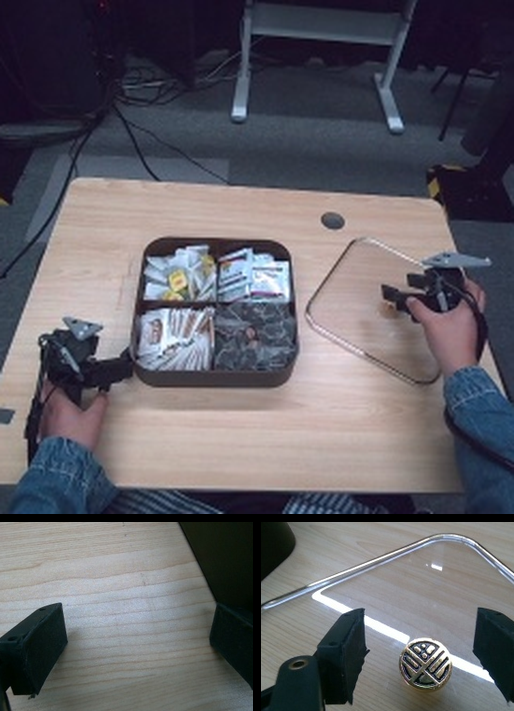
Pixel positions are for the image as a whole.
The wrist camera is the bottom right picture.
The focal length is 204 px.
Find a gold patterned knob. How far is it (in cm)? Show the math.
Location: (425, 664)
Endpoints: (399, 658), (451, 669)
Apparent size = √((451 - 399)² + (669 - 658)²) = 53 px
Physical size ≈ 3.3 cm
Depth = focal length × physical size / apparent size = 204 × 3.3 / 53 = 12.7 cm
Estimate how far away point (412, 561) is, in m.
0.213
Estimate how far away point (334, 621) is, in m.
0.178
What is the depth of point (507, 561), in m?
0.208
